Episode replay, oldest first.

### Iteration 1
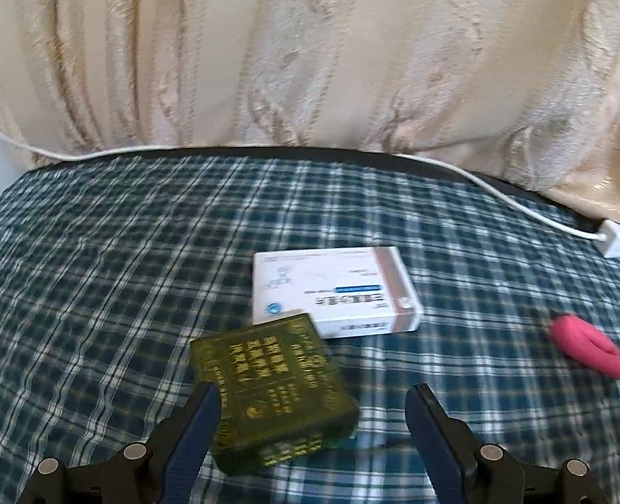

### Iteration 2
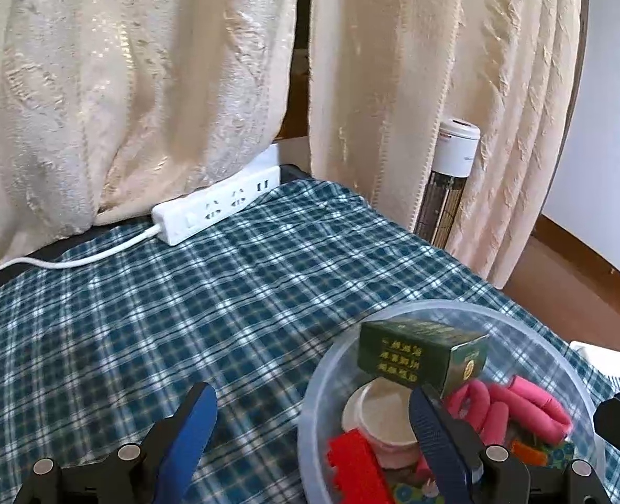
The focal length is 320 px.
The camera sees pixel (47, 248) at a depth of 334 mm.
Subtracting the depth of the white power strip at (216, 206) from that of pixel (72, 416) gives -212 mm.
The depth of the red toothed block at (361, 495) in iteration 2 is 119 mm.
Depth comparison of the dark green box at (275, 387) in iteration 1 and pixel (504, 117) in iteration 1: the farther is pixel (504, 117) in iteration 1.
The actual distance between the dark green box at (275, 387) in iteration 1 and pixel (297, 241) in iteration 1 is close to 149 mm.
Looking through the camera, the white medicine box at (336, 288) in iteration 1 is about 196 mm away.
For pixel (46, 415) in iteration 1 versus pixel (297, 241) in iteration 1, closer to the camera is pixel (46, 415) in iteration 1.
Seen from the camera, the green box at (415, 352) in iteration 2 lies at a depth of 166 mm.
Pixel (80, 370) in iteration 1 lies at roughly 159 mm from the camera.
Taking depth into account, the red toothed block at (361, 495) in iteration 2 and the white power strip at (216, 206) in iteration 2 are 343 mm apart.
